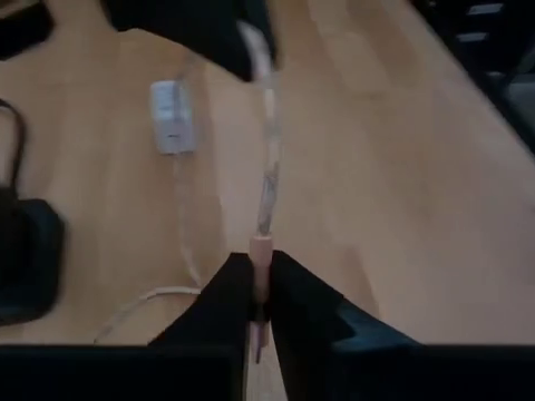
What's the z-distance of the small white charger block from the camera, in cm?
Roughly 28.6 cm.
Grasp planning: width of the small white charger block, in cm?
Roughly 2.9 cm.
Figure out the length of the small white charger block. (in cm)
Roughly 5.8 cm.
